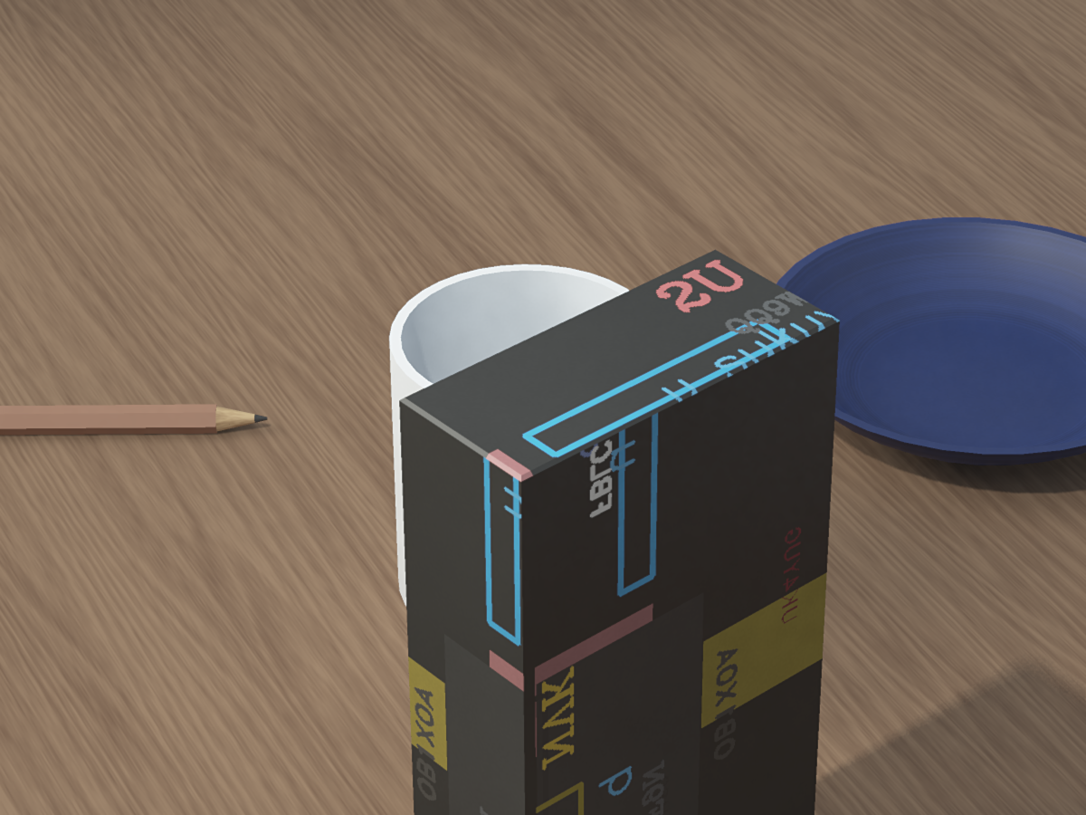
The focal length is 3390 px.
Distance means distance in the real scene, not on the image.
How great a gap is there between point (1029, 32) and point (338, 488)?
1.200 ft

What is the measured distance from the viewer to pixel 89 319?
1.064m

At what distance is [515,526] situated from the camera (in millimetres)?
693

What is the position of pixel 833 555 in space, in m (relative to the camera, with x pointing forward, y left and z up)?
(0.959, -0.082, -0.042)

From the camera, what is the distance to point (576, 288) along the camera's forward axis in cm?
93.4

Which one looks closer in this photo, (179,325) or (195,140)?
(179,325)

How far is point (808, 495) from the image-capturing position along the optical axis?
29.70 inches

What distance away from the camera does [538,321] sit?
94.3 centimetres

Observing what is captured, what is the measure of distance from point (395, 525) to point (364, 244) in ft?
0.512

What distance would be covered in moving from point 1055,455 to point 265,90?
0.352 metres

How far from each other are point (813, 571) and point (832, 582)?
0.182 metres

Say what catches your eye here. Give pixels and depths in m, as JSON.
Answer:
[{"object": "bowl", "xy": [957, 337], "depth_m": 1.045}]

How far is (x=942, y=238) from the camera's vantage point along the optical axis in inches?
41.92

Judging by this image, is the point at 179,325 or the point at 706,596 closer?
the point at 706,596

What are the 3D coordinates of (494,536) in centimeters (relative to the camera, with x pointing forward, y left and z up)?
(70.1, 1.0, -2.7)

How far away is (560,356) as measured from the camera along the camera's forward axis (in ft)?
2.368

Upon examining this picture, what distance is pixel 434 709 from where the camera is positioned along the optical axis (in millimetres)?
748

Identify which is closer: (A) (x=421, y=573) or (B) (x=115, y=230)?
(A) (x=421, y=573)
